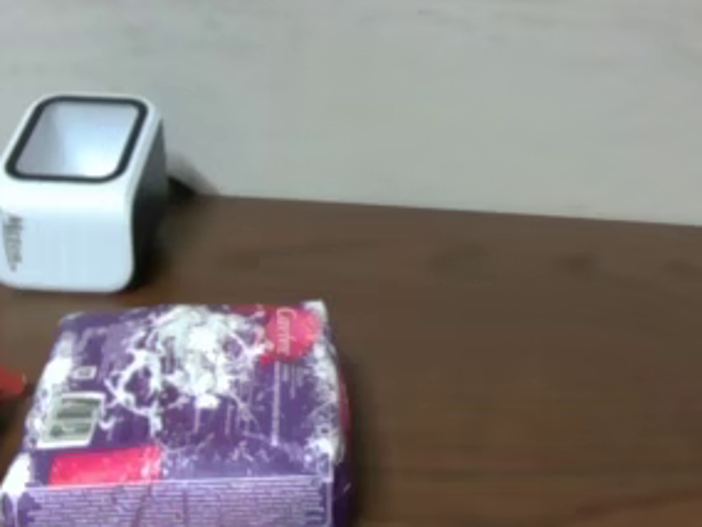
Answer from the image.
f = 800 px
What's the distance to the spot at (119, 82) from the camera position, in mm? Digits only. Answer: 602
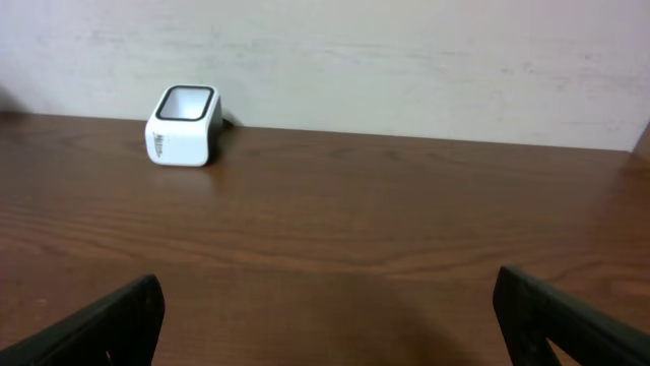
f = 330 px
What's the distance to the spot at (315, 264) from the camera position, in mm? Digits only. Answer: 325
